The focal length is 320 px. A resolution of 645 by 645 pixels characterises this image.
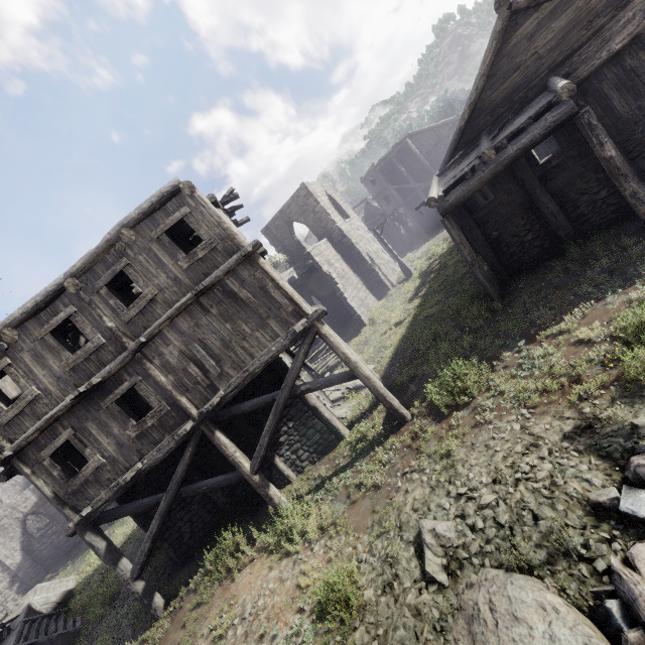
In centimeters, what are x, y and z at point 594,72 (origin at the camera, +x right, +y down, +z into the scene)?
(833, -768, 989)

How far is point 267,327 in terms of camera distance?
1000cm

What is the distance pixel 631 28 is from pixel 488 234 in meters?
6.61

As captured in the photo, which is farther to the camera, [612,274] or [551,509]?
[612,274]

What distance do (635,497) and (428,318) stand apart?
1260 cm

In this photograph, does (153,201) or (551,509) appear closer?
(551,509)

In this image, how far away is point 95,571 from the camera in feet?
64.2

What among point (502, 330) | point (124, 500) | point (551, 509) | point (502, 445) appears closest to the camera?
point (551, 509)

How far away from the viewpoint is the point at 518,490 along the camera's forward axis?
5.90 meters

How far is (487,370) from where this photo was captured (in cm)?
927

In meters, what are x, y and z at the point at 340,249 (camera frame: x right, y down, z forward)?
(1.49, -6.18, 27.28)

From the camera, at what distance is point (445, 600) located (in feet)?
17.9

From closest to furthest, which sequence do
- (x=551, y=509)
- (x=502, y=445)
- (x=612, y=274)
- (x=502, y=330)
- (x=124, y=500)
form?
(x=551, y=509)
(x=502, y=445)
(x=612, y=274)
(x=502, y=330)
(x=124, y=500)

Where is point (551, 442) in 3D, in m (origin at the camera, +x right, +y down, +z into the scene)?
(4.40, 2.31, 6.18)

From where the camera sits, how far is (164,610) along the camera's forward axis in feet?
32.1

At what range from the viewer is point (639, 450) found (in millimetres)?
4953

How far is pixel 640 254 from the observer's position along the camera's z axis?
8812mm

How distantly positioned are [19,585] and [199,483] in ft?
120

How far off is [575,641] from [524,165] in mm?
12958

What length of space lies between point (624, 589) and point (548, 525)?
1.17 meters

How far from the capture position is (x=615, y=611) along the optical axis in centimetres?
389

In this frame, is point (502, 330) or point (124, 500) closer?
point (502, 330)

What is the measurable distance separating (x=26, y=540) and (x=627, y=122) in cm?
5120
